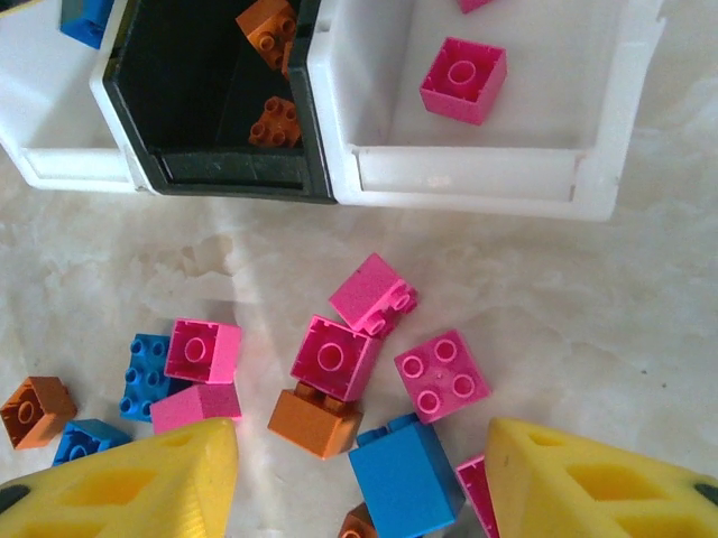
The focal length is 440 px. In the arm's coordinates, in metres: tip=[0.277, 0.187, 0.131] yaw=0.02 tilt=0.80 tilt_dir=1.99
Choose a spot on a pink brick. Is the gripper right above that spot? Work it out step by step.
Pink brick: pixel (442, 378)
Where the gripper would land: (460, 416)
Offset right in the image ≈ -0.004 m
Offset up in the image ≈ 0.017 m
Image right, in the arm's axes = (cos(yaw), sin(yaw)) = (cos(0.02), sin(0.02)) = (1.000, 0.020)
Image up, in the arm's axes = (-sin(yaw), cos(yaw)) = (-0.020, 1.000)
Move = offset right * image right + offset up * image up = -0.004 * (1.000, 0.020) + 0.017 * (-0.020, 1.000) = (-0.004, 0.017) m
Goal = tip + move = (0.277, 0.187) + (-0.004, 0.017) = (0.273, 0.204) m
Distance to move = sqrt((-0.004)^2 + 0.017^2) = 0.017 m
Lined up (within 0.02 m)? 0.017 < 0.02, so yes
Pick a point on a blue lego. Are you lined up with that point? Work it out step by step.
Blue lego: pixel (407, 481)
Where the gripper would land: (460, 416)
Offset right in the image ≈ -0.017 m
Offset up in the image ≈ -0.023 m
Image right, in the arm's axes = (cos(yaw), sin(yaw)) = (cos(0.02), sin(0.02)) = (1.000, 0.020)
Image up, in the arm's axes = (-sin(yaw), cos(yaw)) = (-0.020, 1.000)
Move = offset right * image right + offset up * image up = -0.017 * (1.000, 0.020) + (-0.023) * (-0.020, 1.000) = (-0.017, -0.023) m
Goal = tip + move = (0.277, 0.187) + (-0.017, -0.023) = (0.260, 0.164) m
Distance to move = sqrt((-0.017)^2 + (-0.023)^2) = 0.029 m
Lined up (within 0.02 m)? 0.029 >= 0.02, so no
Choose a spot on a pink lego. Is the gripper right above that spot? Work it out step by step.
Pink lego: pixel (465, 79)
Where the gripper would land: (460, 416)
Offset right in the image ≈ 0.017 m
Offset up in the image ≈ 0.162 m
Image right, in the arm's axes = (cos(yaw), sin(yaw)) = (cos(0.02), sin(0.02)) = (1.000, 0.020)
Image up, in the arm's axes = (-sin(yaw), cos(yaw)) = (-0.020, 1.000)
Move = offset right * image right + offset up * image up = 0.017 * (1.000, 0.020) + 0.162 * (-0.020, 1.000) = (0.014, 0.162) m
Goal = tip + move = (0.277, 0.187) + (0.014, 0.162) = (0.291, 0.349) m
Distance to move = sqrt(0.014^2 + 0.162^2) = 0.163 m
Lined up (within 0.02 m)? 0.163 >= 0.02, so no
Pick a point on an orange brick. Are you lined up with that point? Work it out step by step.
Orange brick: pixel (36, 414)
Where the gripper would land: (460, 416)
Offset right in the image ≈ -0.257 m
Offset up in the image ≈ 0.000 m
Image right, in the arm's axes = (cos(yaw), sin(yaw)) = (cos(0.02), sin(0.02)) = (1.000, 0.020)
Image up, in the arm's axes = (-sin(yaw), cos(yaw)) = (-0.020, 1.000)
Move = offset right * image right + offset up * image up = -0.257 * (1.000, 0.020) + 0.000 * (-0.020, 1.000) = (-0.257, -0.005) m
Goal = tip + move = (0.277, 0.187) + (-0.257, -0.005) = (0.020, 0.182) m
Distance to move = sqrt((-0.257)^2 + (-0.005)^2) = 0.257 m
Lined up (within 0.02 m)? 0.257 >= 0.02, so no
